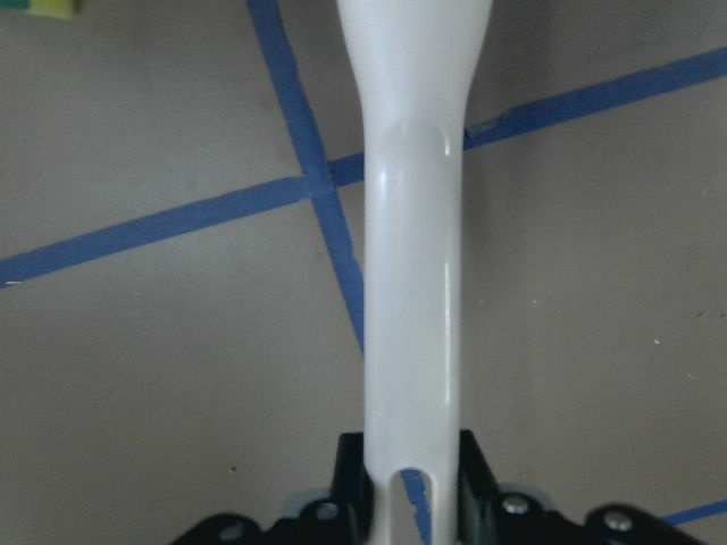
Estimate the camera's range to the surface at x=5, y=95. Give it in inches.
6.6
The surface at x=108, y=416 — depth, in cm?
22.5
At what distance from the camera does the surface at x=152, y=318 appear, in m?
0.206
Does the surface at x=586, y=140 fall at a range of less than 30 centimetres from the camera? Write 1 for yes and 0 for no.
1
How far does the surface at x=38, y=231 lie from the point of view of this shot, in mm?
187
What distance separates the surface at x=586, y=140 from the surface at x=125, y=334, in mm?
190
